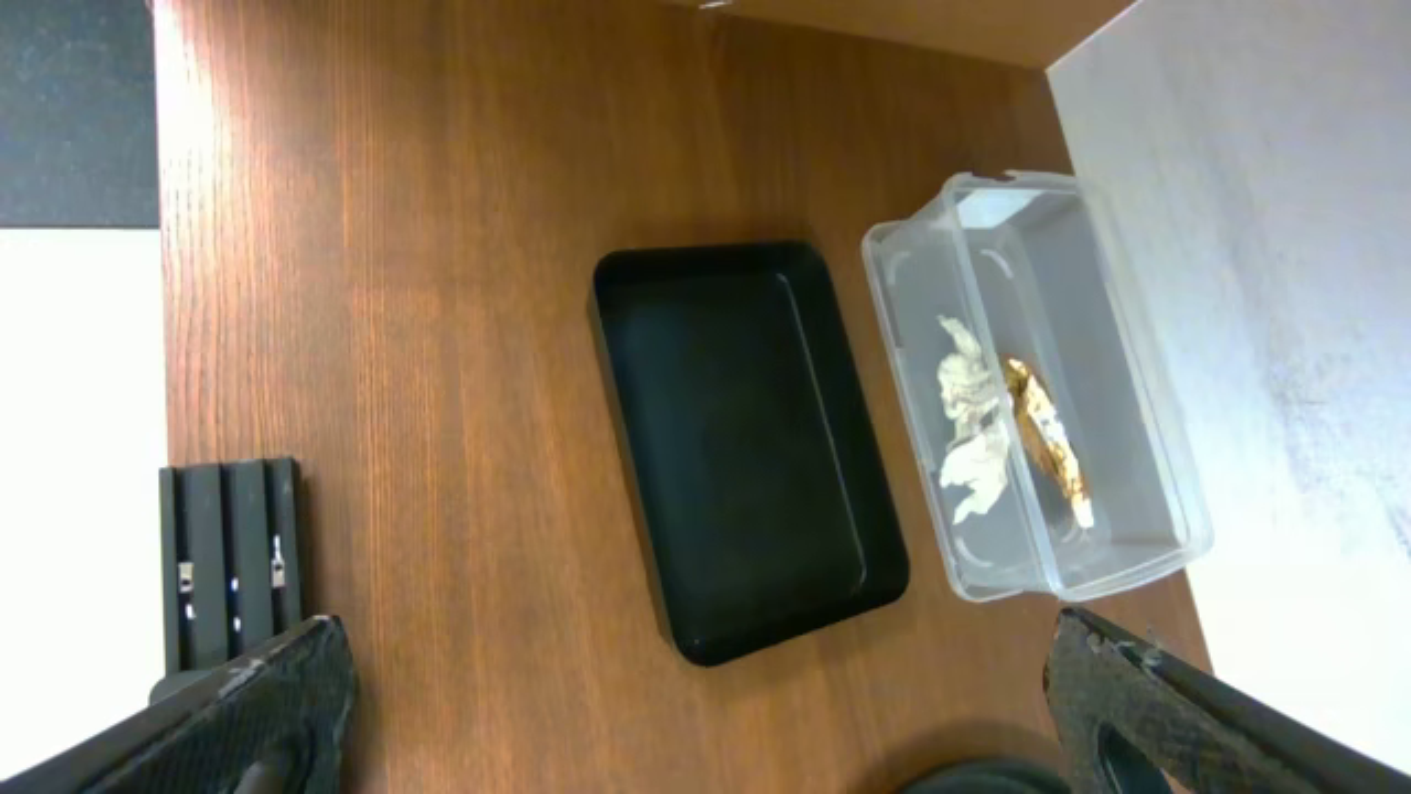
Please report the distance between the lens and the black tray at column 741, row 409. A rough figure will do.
52 centimeters, roughly.

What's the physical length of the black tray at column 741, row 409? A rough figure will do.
close to 28 centimeters

